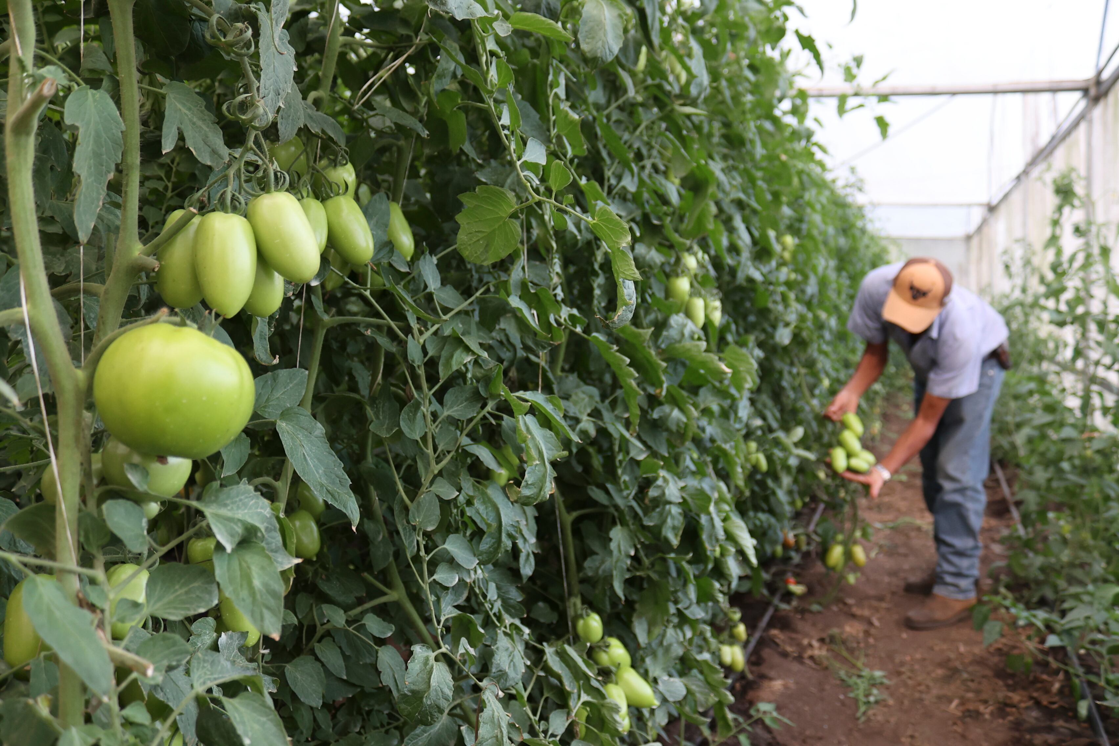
longest dimension the leather boot at (939,612)
0.27 metres

From this vantage point, how far off is the leather boot at (939,612)?
3.96 metres

What does the leather boot at (939,612) measure across?
0.12 metres

Width across the tan baseball cap at (918,294), please.
0.20 metres

